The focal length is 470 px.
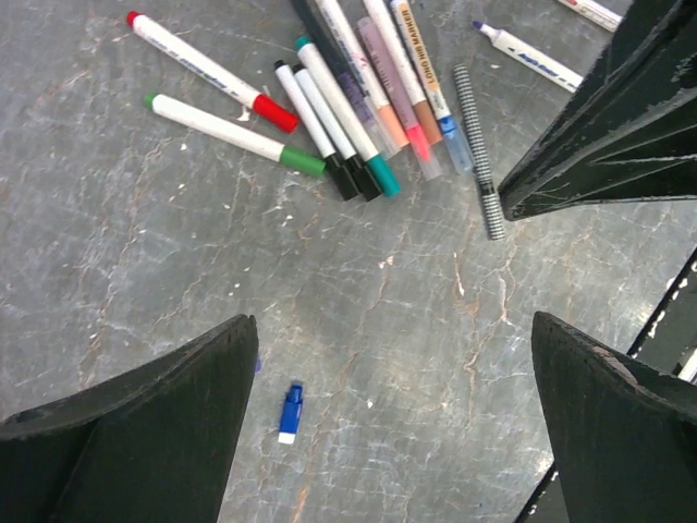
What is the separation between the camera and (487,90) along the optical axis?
338 mm

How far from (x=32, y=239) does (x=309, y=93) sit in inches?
8.19

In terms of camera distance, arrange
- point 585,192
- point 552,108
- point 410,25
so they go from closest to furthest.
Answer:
point 585,192 < point 410,25 < point 552,108

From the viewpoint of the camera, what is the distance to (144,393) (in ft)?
0.291

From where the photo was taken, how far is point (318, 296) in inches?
13.66

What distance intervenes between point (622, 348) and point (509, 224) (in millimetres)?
144

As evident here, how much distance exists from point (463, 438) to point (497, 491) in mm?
57

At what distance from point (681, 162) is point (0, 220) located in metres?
0.386

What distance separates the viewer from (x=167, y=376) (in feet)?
0.319

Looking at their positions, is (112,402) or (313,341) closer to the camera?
(112,402)

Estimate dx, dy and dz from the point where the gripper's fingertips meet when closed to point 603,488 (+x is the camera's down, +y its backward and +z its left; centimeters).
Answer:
(2.7, 5.8, -3.8)

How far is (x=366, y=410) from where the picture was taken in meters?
0.358

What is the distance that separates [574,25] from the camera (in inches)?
13.25

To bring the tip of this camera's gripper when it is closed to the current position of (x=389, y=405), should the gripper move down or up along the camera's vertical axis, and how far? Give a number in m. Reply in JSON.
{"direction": "down", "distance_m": 0.091}

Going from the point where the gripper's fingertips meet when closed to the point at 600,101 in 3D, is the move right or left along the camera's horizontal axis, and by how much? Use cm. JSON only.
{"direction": "right", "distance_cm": 6.5}

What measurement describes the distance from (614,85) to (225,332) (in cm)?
13.4

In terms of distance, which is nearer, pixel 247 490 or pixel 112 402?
pixel 112 402

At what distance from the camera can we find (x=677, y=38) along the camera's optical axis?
11.6cm

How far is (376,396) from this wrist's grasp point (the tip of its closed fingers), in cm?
22.5

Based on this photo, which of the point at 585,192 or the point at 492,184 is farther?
the point at 492,184

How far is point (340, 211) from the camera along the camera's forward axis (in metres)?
0.342

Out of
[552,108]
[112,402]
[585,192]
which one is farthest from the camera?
[552,108]

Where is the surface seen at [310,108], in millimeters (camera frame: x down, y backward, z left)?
(-105, -328, 25)

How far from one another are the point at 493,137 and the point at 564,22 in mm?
102

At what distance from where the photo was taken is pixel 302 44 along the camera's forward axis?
321 mm

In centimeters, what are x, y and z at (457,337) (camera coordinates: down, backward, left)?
(5.8, -35.6, -8.5)

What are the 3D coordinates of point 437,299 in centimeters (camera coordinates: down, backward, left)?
(2.8, -35.2, -6.8)
